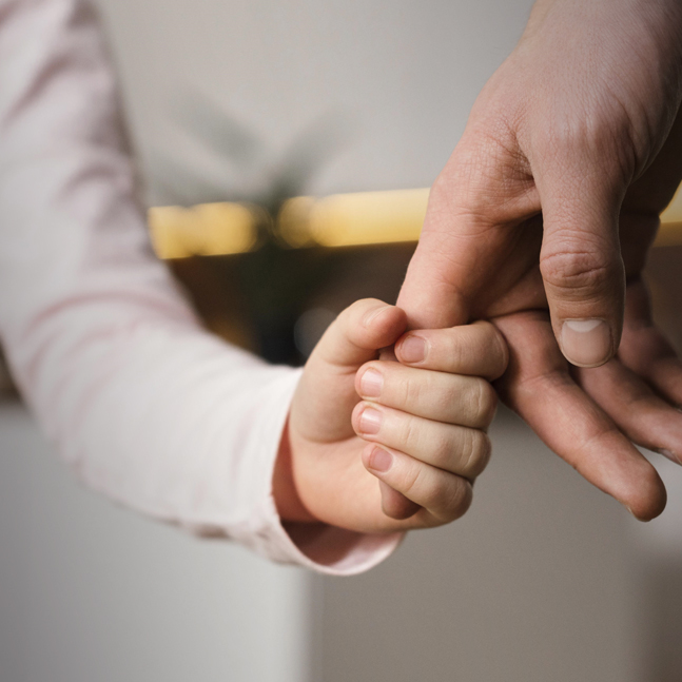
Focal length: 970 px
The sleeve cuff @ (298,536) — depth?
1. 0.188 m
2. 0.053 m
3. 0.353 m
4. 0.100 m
3
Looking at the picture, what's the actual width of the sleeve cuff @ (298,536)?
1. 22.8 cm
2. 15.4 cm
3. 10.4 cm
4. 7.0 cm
4
